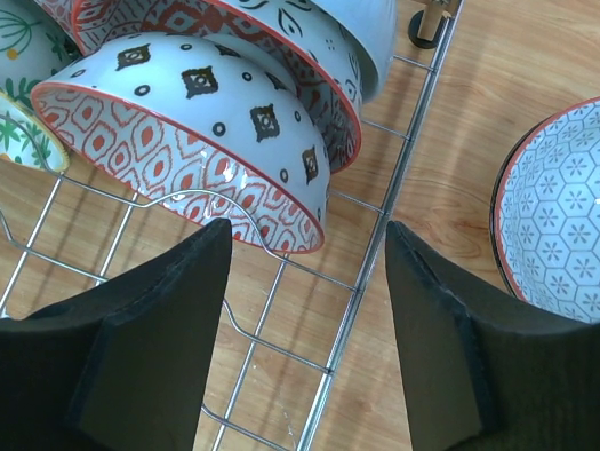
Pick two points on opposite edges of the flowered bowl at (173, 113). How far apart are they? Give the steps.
Actual size: about 8.9 cm
Edge pixels: (76, 61), (326, 197)
Size in the image = sqrt((326 - 76)^2 + (197 - 61)^2) = 285 px
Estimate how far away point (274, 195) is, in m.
0.214
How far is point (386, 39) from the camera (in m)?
0.158
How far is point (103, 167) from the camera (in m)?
0.204
